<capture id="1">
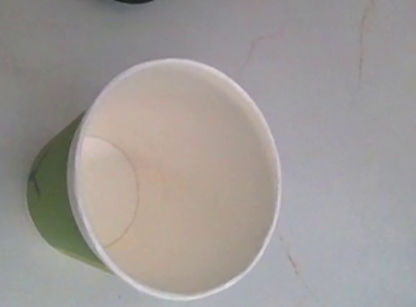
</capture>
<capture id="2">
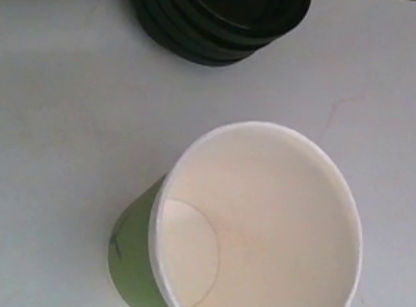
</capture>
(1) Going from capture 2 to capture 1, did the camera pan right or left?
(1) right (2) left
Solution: 1
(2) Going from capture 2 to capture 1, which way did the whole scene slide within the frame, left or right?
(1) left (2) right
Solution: 1
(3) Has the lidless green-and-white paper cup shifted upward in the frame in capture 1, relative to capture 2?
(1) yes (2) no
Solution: 1
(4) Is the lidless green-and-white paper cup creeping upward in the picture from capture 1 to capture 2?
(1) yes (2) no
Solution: 2
